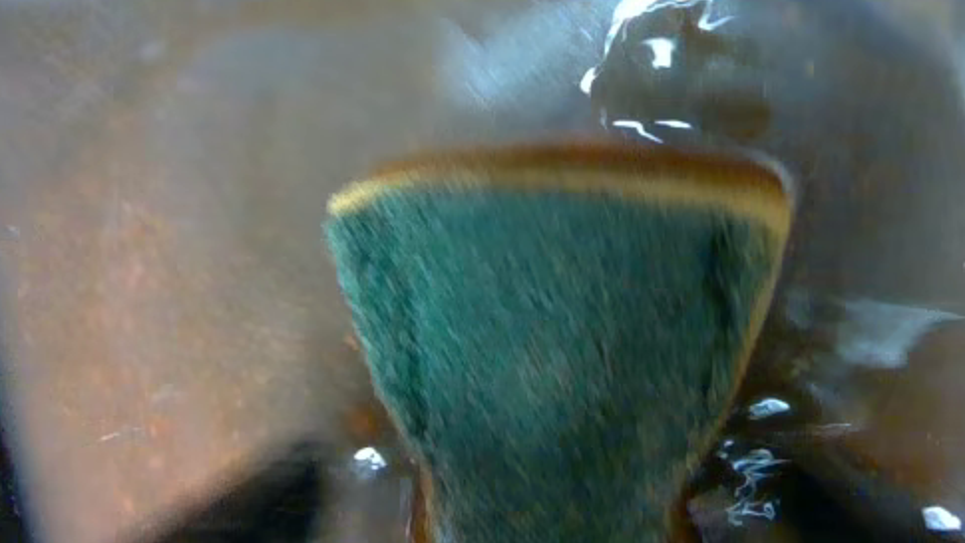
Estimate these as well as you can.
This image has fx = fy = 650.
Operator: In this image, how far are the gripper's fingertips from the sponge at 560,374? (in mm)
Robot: 14
